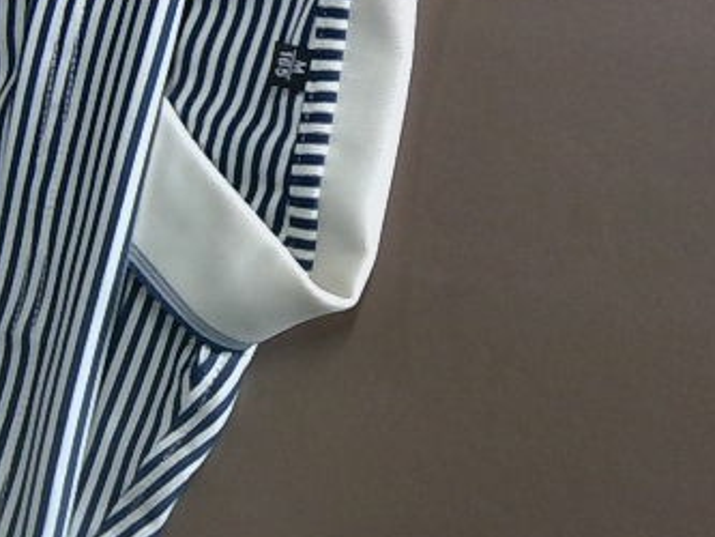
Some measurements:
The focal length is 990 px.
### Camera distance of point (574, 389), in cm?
~28.9 centimeters.

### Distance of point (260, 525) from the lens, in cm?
~31.1 centimeters.

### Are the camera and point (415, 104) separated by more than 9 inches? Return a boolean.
True

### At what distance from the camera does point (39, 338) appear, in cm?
~31.5 centimeters.

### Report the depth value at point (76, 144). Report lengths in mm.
~316 millimeters.

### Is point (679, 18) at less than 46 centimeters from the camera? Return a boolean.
True

